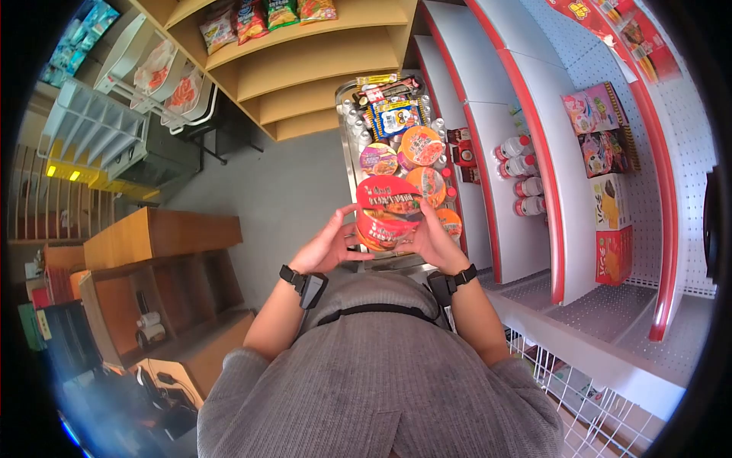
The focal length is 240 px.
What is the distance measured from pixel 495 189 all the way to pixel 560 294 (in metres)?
0.434

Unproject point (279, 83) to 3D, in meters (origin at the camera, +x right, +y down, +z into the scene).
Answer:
(-0.486, -0.809, 1.099)

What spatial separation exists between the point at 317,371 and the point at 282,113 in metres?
1.459

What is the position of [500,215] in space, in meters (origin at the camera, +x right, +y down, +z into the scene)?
(0.468, -0.032, 0.716)

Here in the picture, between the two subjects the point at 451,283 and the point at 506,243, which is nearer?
the point at 451,283

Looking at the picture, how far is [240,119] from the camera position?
53.91 inches

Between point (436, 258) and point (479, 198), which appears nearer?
point (436, 258)

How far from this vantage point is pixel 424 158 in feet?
2.311

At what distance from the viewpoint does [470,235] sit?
1.016 metres

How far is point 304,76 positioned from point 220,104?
510 mm

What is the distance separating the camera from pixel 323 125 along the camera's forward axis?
61.06 inches

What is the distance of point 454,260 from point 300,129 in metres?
1.506

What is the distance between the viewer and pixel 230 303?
4.452 ft

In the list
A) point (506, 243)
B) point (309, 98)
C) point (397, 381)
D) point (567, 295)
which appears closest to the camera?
point (397, 381)

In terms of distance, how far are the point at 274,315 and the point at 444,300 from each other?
1.065 feet

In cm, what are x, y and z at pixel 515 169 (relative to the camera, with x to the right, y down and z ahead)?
(50.6, -18.8, 65.6)

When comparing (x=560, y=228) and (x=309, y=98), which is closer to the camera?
(x=560, y=228)

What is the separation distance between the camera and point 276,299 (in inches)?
15.58

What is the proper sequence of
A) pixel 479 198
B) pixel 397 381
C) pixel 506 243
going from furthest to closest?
pixel 479 198 > pixel 506 243 > pixel 397 381

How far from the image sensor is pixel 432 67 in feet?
3.362

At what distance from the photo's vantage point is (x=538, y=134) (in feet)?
1.373

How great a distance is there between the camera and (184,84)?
2.344 feet

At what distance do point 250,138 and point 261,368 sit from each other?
5.275 ft
